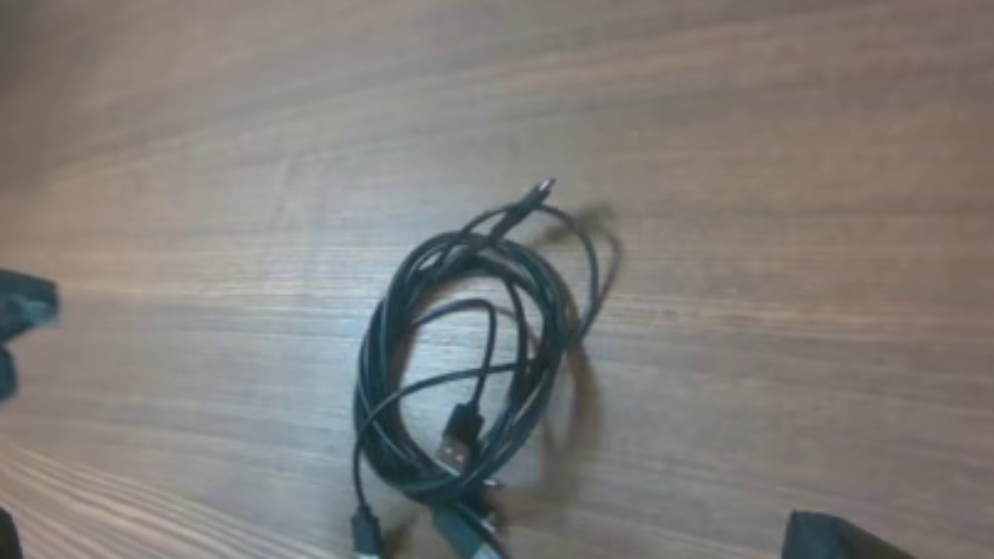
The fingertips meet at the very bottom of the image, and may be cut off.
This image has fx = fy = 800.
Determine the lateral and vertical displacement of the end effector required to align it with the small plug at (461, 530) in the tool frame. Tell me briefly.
Shift 2.0 cm right and 18.2 cm down.

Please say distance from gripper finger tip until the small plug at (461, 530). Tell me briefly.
27.0 cm.

